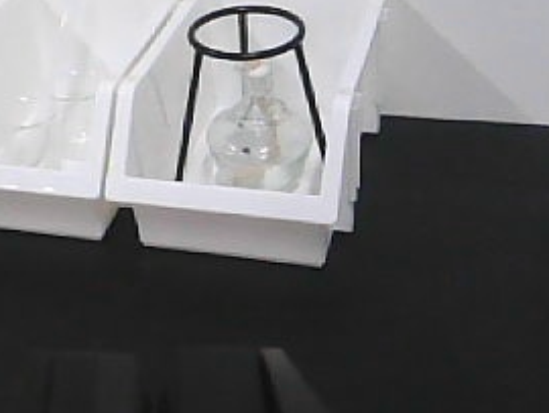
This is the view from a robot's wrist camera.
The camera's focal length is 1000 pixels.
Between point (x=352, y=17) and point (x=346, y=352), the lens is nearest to point (x=346, y=352).
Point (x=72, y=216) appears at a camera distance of 27.3in.
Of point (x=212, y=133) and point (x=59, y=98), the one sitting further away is point (x=59, y=98).
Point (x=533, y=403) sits 22.7in from the camera.
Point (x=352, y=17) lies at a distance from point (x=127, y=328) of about 11.9in.
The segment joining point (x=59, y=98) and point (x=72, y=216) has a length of 7.5in.
